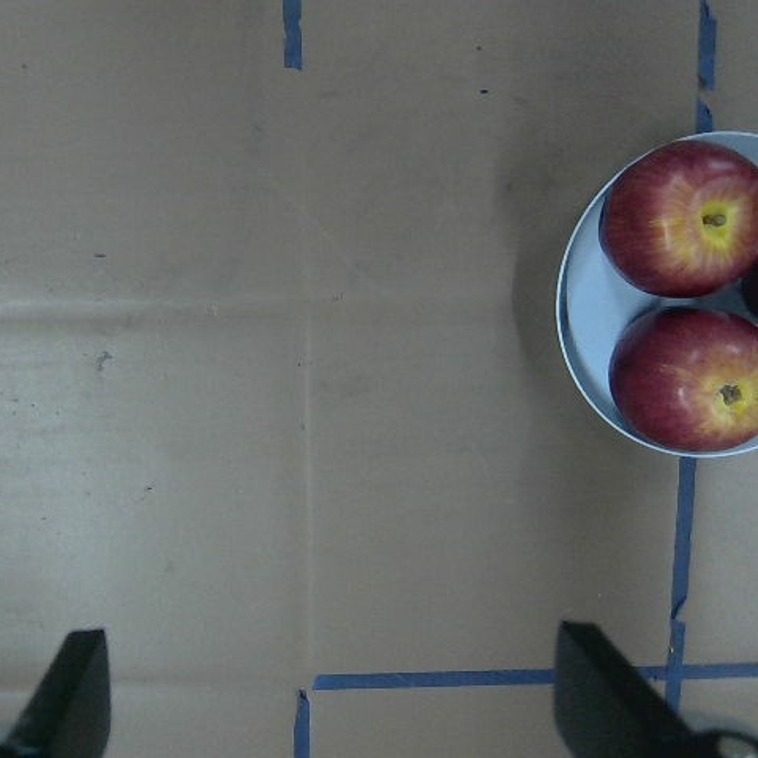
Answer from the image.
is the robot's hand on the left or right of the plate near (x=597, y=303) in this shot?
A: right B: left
B
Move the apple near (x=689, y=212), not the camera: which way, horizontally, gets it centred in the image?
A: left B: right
A
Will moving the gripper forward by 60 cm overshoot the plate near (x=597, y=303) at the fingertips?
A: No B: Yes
B
